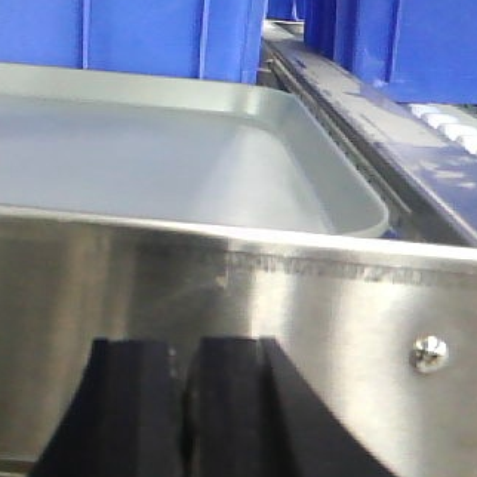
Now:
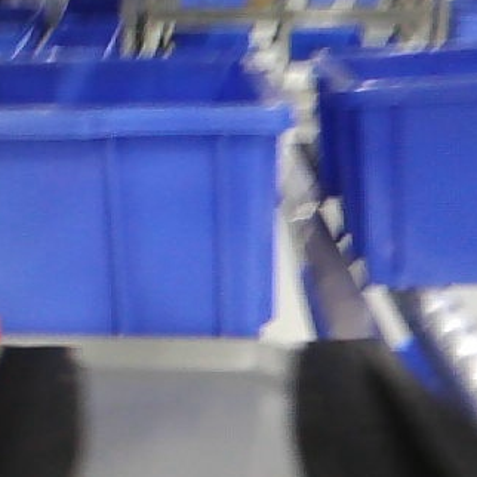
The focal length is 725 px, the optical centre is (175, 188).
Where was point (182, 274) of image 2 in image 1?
[160, 7]
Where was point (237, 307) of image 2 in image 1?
[220, 55]
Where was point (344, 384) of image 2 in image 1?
on the gripper
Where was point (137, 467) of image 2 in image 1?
[97, 150]
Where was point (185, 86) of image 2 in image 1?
out of view
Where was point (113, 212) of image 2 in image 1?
out of view
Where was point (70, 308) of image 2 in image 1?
[28, 40]
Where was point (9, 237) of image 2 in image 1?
out of view
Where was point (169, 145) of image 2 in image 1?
out of view
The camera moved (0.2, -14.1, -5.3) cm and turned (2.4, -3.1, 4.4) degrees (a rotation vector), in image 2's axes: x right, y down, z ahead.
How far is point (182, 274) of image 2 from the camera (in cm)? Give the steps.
In image 1: (160, 7)
Lens distortion: small
Corrected for the turn = (160, 7) rotated by (-2.4, 3.1, -4.4) degrees = (187, 39)
Parallax in y = 39 - 274 = -235 px
Pixels from centre = 39 - 188 = -149 px
Depth = (focal length · move down - pixels from centre · move ahead) / parallax = (725 · (-14.1) - (-149) · (-5.3)) / (-235) = (-10222.5 - 789.7) / (-235) = -11012.2 / (-235) = 46.9 cm
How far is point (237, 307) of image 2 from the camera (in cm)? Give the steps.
In image 1: (220, 55)
Lens distortion: small
Corrected for the turn = (220, 55) rotated by (-2.4, 3.1, -4.4) degrees = (250, 81)
Parallax in y = 81 - 307 = -226 px
Pixels from centre = 81 - 188 = -107 px
Depth = (focal length · move down - pixels from centre · move ahead) / parallax = (725 · (-14.1) - (-107) · (-5.3)) / (-226) = (-10222.5 - 567.1) / (-226) = -10789.6 / (-226) = 47.7 cm
